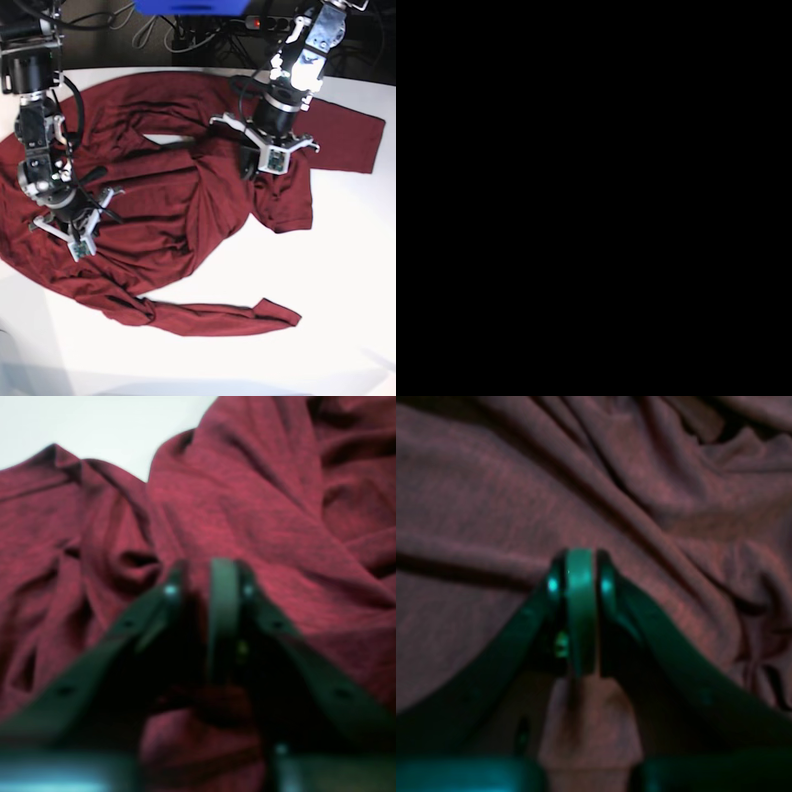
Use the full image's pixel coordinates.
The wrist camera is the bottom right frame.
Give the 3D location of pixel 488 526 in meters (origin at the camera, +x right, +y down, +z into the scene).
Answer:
(-0.043, -0.027, 0.123)

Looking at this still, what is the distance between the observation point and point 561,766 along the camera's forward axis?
11.5 cm

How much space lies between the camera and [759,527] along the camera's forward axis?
148 mm

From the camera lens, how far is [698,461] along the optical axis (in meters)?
0.142

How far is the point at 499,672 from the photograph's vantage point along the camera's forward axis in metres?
0.064

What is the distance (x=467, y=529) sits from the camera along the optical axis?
0.121 metres

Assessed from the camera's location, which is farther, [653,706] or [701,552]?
[701,552]

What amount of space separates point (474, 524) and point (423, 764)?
102 millimetres

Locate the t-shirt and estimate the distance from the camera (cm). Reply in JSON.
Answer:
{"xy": [404, 533], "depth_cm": 11.4}

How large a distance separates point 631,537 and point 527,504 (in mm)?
47

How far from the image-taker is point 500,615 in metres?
0.120

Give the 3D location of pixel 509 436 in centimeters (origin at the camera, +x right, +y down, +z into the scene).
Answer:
(-3.6, -6.7, 12.8)

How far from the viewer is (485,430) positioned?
0.414 feet

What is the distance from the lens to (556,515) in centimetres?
12.9

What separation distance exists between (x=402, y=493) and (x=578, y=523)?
0.070 metres

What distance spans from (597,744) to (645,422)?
0.144m
